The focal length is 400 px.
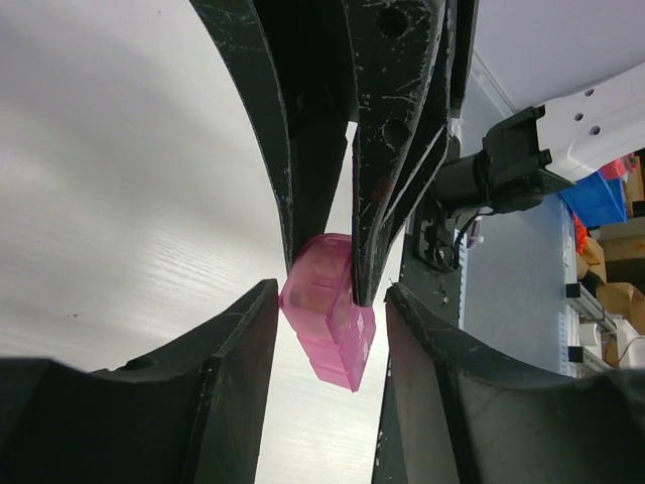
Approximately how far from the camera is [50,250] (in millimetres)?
208

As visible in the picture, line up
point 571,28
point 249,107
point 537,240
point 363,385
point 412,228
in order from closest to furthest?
point 249,107 < point 363,385 < point 412,228 < point 571,28 < point 537,240

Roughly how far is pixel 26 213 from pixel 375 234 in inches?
7.28

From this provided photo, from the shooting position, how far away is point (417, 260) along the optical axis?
44.0cm

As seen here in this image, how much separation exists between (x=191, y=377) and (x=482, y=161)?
1.366ft

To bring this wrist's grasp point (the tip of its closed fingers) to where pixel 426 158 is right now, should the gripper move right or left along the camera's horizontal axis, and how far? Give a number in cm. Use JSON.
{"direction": "right", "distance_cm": 4.0}

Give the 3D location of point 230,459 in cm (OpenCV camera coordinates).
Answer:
(-2.0, 4.5, 8.2)

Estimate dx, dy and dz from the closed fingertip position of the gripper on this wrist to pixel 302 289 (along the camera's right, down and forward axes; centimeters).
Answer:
(-1.0, -0.1, 0.1)

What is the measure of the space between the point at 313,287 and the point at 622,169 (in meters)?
0.85

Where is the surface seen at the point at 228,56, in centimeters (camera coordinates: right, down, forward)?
(-2.9, -5.5, 11.6)

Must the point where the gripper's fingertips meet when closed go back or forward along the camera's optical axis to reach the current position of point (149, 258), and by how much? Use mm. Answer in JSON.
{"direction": "forward", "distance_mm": 94}

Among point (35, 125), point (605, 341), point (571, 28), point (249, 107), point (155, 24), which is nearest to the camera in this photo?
point (249, 107)

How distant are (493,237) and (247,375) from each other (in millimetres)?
560

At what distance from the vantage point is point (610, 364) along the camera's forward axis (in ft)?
2.85

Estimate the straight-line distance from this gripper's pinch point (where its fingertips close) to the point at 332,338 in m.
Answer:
0.02

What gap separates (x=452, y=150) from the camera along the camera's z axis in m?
0.52

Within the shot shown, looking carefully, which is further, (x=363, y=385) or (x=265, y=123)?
(x=363, y=385)

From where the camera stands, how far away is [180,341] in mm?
90

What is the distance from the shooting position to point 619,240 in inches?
153.68

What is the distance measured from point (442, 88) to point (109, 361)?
21.8 cm

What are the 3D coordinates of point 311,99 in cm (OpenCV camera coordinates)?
(-0.6, -5.1, 13.9)

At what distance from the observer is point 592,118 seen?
0.33 metres

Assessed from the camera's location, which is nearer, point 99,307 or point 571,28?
point 99,307

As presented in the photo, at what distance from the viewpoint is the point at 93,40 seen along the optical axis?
0.785ft

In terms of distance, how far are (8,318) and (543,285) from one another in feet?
2.45

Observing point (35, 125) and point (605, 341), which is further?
point (605, 341)

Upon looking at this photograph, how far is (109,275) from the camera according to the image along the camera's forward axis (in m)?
0.23
